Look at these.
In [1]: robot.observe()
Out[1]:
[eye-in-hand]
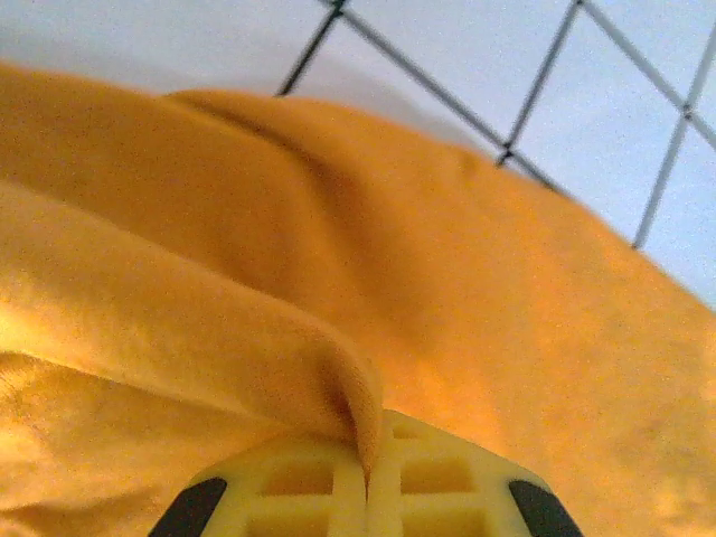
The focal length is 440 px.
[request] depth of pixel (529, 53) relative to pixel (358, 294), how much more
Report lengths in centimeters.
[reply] 5.7 cm
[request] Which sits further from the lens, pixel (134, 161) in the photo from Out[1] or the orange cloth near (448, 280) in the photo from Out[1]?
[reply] the orange cloth near (448, 280) in the photo from Out[1]
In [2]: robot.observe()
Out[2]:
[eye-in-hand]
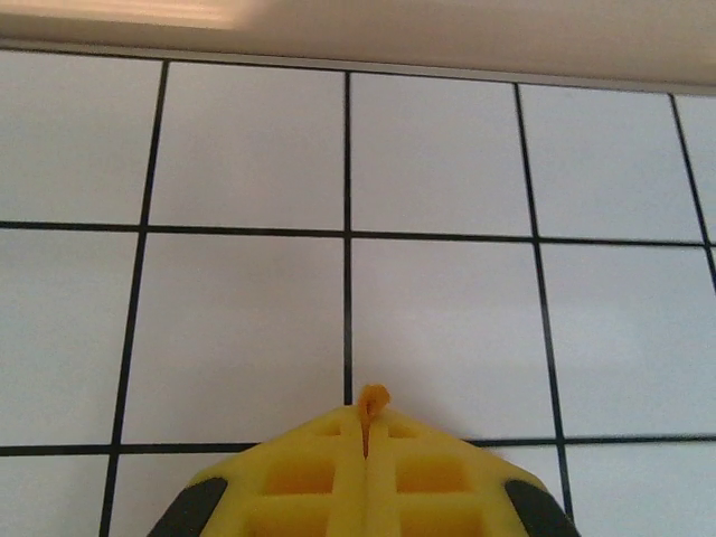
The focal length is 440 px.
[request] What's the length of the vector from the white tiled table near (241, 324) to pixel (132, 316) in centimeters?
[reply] 4.9 cm
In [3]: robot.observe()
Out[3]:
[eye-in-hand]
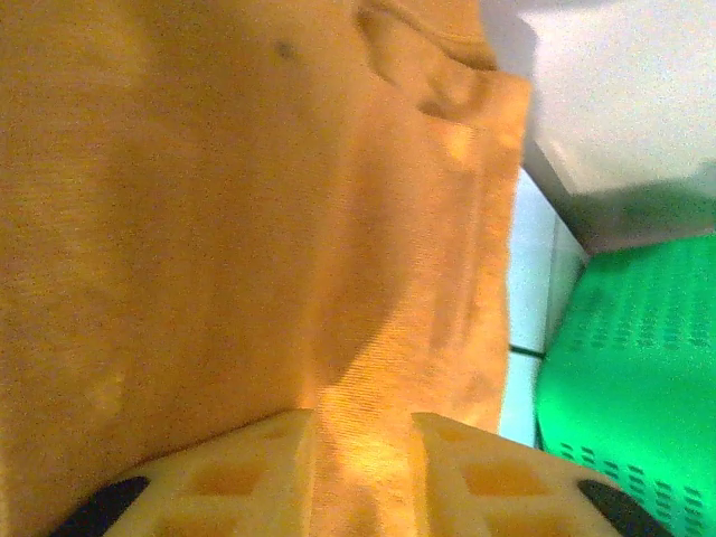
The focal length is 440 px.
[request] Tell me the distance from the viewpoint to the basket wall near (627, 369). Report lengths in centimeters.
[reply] 24.5 cm
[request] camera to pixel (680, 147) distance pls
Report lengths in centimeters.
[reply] 23.7 cm
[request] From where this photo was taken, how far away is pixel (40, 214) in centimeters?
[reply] 5.9 cm
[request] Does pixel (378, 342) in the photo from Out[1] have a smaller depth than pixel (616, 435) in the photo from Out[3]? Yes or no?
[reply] yes
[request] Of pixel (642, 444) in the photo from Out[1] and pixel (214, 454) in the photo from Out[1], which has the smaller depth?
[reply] pixel (214, 454) in the photo from Out[1]
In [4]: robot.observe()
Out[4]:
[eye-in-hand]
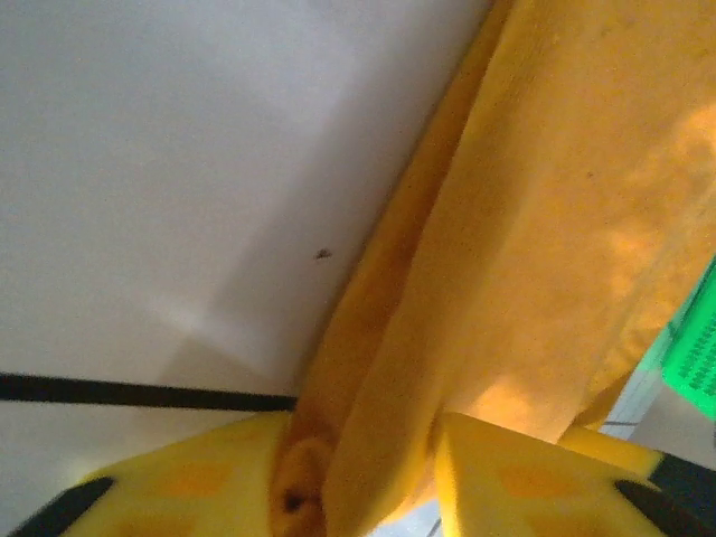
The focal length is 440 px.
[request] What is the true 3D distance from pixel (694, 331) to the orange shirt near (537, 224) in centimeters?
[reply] 40.4 cm
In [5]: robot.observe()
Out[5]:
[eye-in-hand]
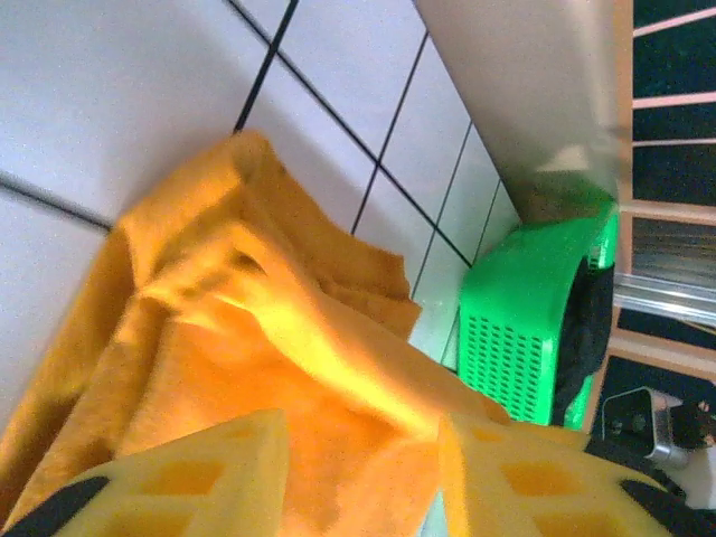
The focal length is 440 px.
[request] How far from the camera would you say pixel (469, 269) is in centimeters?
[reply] 42.7 cm
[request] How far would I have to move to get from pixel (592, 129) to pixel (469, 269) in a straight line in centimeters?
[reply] 15.8 cm
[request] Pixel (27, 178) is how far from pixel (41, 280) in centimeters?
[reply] 3.2 cm
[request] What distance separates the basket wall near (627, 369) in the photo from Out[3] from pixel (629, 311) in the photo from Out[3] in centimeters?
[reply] 5.4 cm
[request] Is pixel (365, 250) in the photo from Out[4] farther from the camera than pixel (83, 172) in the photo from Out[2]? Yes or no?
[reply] no
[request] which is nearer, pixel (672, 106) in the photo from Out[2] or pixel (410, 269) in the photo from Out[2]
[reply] pixel (410, 269) in the photo from Out[2]
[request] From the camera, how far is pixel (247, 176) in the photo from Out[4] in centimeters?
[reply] 6.1 cm
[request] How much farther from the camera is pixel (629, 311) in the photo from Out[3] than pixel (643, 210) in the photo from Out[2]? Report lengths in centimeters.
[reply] 3.8 cm
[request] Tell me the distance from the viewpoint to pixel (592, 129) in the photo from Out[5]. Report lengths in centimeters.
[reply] 36.2 cm
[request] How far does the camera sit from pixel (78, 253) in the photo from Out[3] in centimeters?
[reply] 6.3 cm
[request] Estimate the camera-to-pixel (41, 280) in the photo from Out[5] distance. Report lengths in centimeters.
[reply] 13.9 cm
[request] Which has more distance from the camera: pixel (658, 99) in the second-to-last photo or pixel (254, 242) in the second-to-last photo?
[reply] pixel (658, 99) in the second-to-last photo
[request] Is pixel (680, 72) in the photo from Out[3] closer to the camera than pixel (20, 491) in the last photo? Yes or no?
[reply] no
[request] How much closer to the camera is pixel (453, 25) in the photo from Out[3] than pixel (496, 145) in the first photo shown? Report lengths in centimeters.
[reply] 6.8 cm
